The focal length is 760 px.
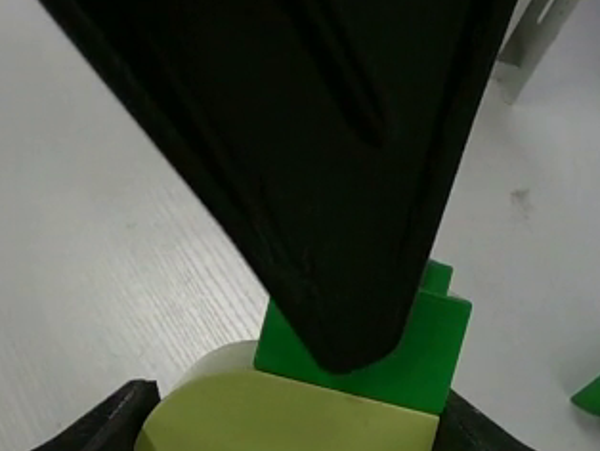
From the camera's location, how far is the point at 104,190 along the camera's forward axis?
369mm

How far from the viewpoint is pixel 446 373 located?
0.393 feet

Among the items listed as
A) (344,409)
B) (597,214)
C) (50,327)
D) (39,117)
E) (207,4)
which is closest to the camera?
(207,4)

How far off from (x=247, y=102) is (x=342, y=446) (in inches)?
2.49

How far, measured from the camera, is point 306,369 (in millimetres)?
120

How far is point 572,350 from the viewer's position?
0.367 metres

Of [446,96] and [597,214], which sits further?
[597,214]

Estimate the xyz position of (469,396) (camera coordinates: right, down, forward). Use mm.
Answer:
(78, 79, 343)

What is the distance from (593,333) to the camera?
14.76 inches

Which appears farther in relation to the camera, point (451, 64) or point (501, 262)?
point (501, 262)

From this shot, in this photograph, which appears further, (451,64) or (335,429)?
(335,429)

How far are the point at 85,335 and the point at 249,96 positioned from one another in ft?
0.879

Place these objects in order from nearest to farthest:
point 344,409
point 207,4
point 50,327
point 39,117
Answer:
point 207,4, point 344,409, point 50,327, point 39,117

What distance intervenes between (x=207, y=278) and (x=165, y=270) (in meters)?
0.020

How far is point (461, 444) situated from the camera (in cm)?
10.6

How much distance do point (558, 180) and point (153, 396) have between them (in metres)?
0.342

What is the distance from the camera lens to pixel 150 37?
7.3cm

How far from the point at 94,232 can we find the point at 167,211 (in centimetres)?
3.6

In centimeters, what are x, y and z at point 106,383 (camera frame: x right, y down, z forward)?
(-8.3, 6.7, 31.5)

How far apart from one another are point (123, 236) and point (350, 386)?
25.5cm

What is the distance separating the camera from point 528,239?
0.399 m

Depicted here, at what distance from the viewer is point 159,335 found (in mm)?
332

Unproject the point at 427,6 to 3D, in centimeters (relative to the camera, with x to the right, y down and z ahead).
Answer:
(1.3, -2.3, 8.2)
